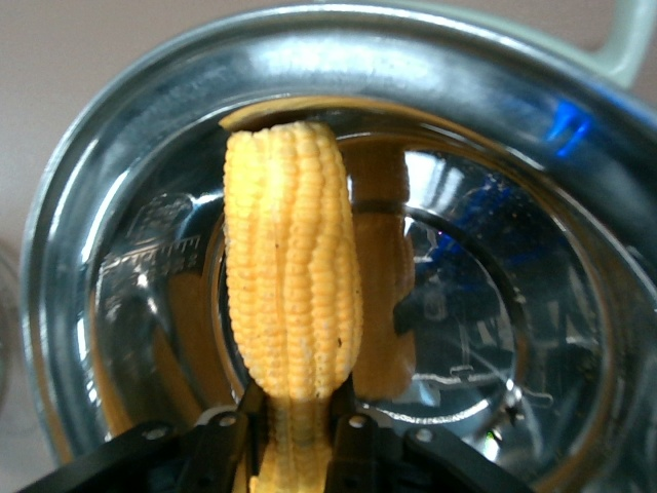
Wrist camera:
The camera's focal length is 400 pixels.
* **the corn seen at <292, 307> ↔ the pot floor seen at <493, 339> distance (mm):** 133
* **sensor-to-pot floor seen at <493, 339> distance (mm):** 210
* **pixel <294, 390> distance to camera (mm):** 127
